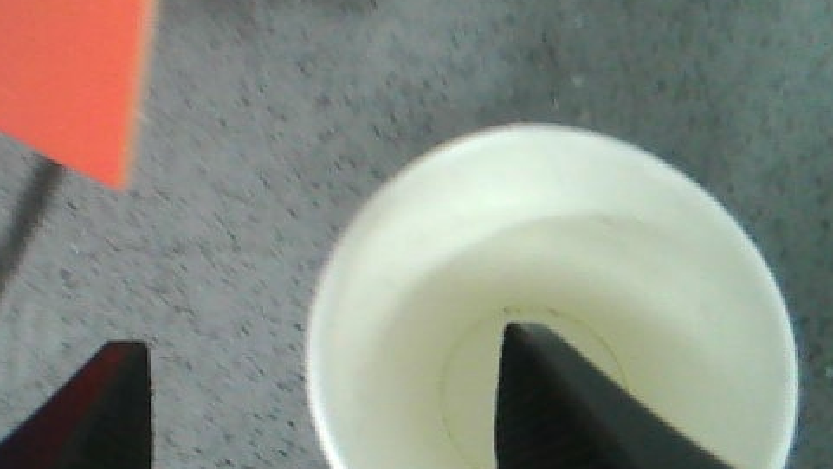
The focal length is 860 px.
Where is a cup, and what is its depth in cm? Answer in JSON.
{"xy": [560, 227], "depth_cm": 19.4}
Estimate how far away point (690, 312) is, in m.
0.179
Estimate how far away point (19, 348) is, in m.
0.329
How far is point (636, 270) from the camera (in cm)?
18.7
